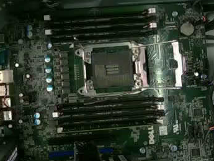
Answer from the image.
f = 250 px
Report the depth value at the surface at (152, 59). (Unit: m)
0.37m or so.
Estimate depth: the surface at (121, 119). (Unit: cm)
Roughly 36cm from the viewpoint.
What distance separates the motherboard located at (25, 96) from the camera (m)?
It's roughly 0.34m from the lens.
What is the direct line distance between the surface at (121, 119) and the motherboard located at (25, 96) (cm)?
Roughly 14cm in a straight line.
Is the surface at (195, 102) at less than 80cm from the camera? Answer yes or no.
yes
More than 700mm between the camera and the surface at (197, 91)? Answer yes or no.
no
